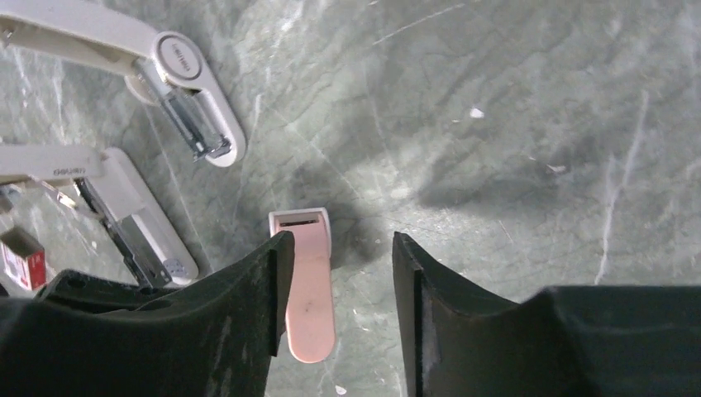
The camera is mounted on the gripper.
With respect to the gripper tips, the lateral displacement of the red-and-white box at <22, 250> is 12.9 in left.
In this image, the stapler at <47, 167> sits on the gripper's left.
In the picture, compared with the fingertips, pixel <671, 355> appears lower.
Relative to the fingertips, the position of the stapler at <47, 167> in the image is higher.
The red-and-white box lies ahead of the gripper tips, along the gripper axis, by 4.1 in.
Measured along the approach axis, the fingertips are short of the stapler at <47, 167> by 2.2 in.
